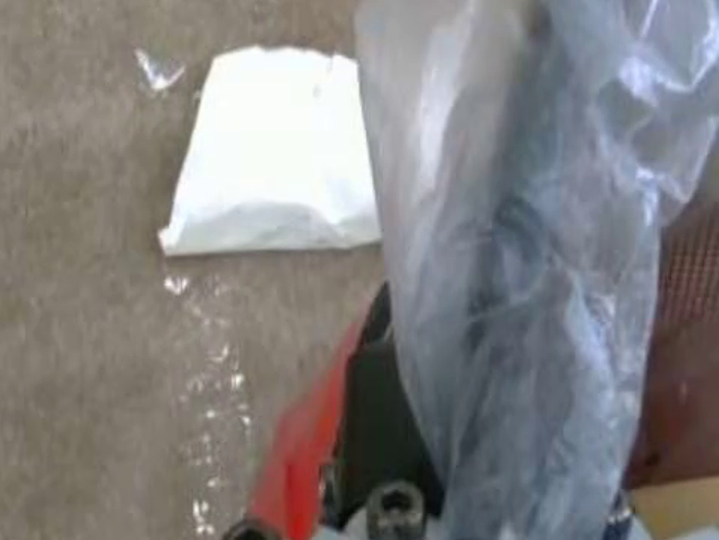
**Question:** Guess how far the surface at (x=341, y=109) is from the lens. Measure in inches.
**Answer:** 21

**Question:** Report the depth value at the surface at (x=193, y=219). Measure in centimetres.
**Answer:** 49

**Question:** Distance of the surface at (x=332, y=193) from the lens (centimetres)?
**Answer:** 51

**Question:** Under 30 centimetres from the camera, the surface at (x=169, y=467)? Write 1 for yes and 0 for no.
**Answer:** 0

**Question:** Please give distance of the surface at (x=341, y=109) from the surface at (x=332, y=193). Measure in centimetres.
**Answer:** 5

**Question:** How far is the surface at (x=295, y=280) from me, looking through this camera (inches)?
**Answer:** 21

